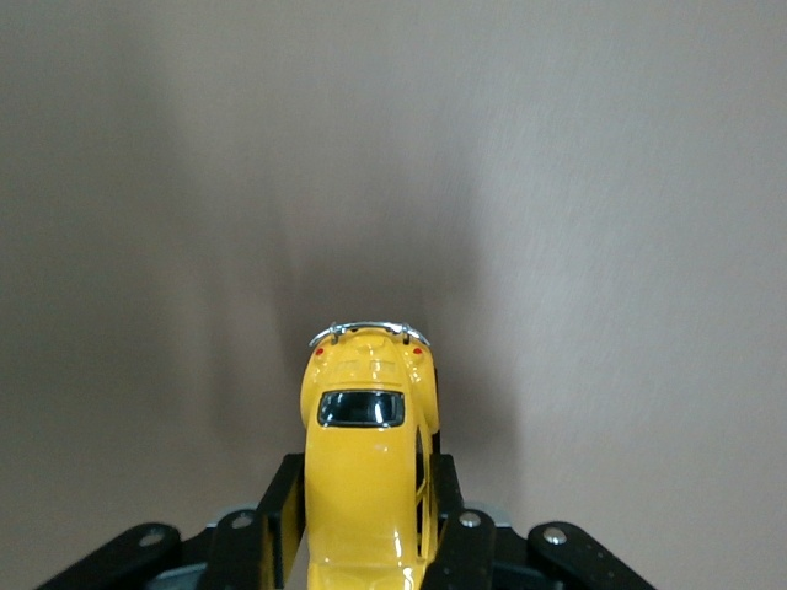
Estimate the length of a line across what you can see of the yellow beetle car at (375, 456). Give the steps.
True size: about 4.0 cm
Endpoints: (305, 456), (431, 456)
Size in the image = 431 - 305 = 126 px
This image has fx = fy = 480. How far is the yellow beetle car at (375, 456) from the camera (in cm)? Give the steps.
Depth = focal length * true size / size in the image = 480 * 4.0 / 126 = 15.2 cm
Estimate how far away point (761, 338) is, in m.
0.17
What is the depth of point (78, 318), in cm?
19.2
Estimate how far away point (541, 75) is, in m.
0.17
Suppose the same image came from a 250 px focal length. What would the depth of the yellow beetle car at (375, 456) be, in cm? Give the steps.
Depth = focal length * true size / size in the image = 250 * 4.0 / 126 = 7.9 cm
